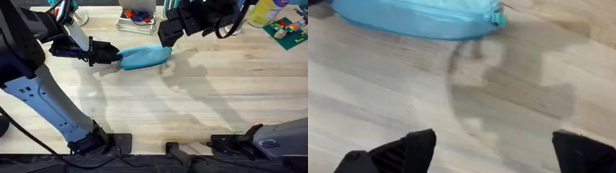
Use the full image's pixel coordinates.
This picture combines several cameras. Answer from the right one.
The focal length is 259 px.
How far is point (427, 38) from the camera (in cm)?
39.5
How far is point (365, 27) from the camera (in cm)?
38.9
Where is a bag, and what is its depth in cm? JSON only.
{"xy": [419, 12], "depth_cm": 30.6}
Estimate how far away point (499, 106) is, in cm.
42.6
